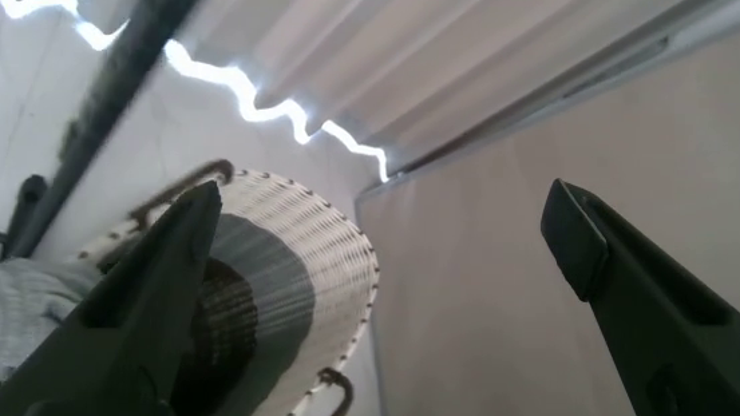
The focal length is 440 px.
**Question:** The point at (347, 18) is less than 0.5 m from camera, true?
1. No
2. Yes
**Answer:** 1

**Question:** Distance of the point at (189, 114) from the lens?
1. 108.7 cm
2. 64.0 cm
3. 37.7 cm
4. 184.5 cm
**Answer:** 1

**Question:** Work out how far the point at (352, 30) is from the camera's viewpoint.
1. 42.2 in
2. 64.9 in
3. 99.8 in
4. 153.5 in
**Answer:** 1

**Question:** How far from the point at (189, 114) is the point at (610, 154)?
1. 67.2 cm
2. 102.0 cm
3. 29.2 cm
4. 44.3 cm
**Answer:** 2

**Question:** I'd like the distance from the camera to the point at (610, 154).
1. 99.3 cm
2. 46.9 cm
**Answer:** 1

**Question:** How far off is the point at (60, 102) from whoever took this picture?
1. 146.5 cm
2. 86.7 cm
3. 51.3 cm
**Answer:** 2

